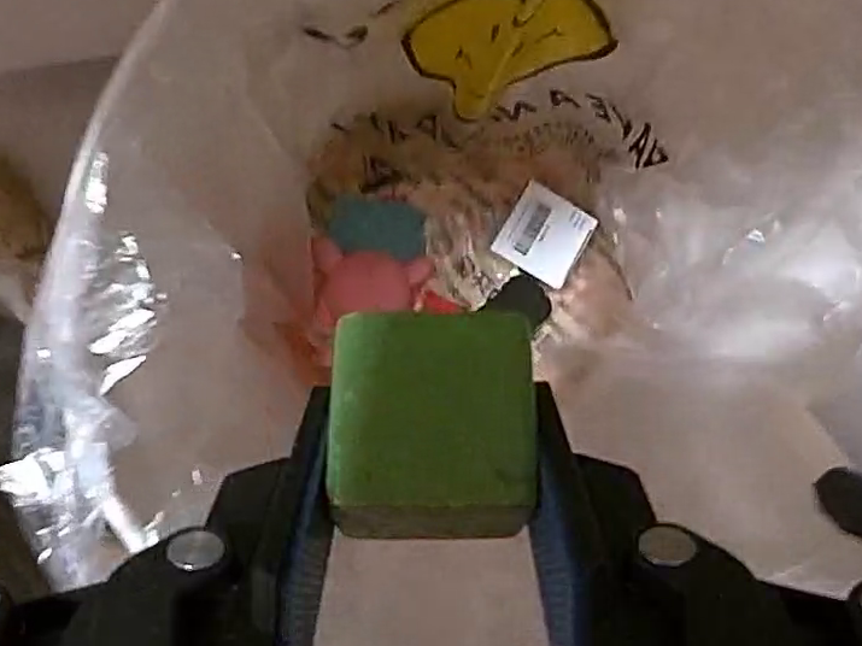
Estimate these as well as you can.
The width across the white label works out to 41 millimeters.
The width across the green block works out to 28 millimeters.
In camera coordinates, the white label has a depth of 382 millimeters.
